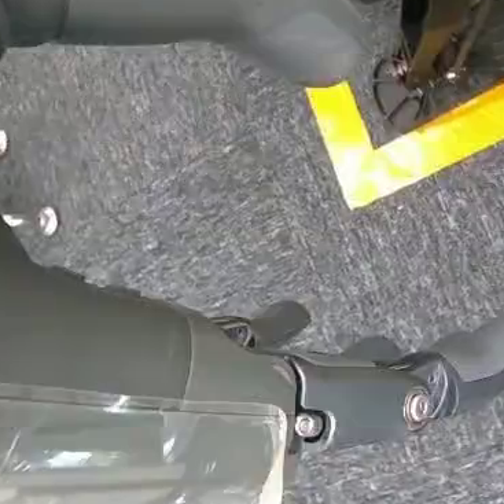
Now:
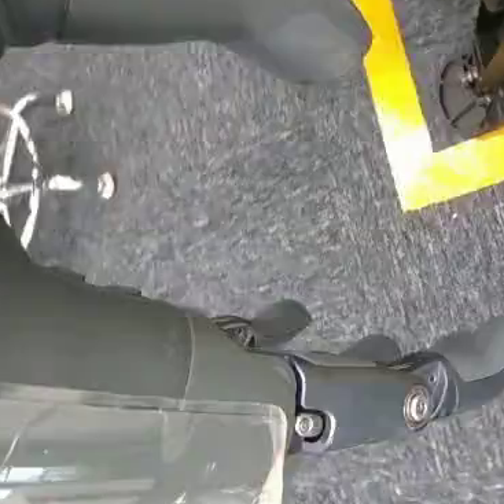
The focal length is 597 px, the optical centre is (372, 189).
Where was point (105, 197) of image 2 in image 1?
[48, 232]
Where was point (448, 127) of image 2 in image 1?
[385, 123]
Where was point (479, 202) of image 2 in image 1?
[422, 192]
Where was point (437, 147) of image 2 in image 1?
[377, 144]
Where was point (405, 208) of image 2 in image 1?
[352, 206]
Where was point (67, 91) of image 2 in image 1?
[1, 130]
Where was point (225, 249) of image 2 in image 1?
[178, 269]
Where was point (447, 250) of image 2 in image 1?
[396, 242]
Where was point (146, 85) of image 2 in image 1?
[83, 115]
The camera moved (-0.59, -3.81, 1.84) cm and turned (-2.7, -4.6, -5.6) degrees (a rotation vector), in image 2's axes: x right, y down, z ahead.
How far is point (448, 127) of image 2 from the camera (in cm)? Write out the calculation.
Same point in image 1: (385, 123)
Lens distortion: small
With the camera's turn undone = (385, 123) rotated by (2.7, 4.6, 5.6) degrees = (441, 98)
Parallax in y = 98 − 127 = -29 px
Pixels from centre = 98 − 189 = -91 px
Depth = (focal length × move down − pixels from centre × move ahead) ÷ parallax = (597 × (-3.81) − (-91) × 1.84) ÷ (-29) = (-2274.57 − (-167.44)) ÷ (-29) = -2107.13 ÷ (-29) = 72.7 cm
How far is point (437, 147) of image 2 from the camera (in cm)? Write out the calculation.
Same point in image 1: (377, 144)
Lens distortion: small
With the camera's turn undone = (377, 144) rotated by (2.7, 4.6, 5.6) degrees = (431, 118)
Parallax in y = 118 − 147 = -29 px
Pixels from centre = 118 − 189 = -71 px
Depth = (focal length × move down − pixels from centre × move ahead) ÷ parallax = (597 × (-3.81) − (-71) × 1.84) ÷ (-29) = (-2274.57 − (-130.64)) ÷ (-29) = -2143.93 ÷ (-29) = 73.9 cm
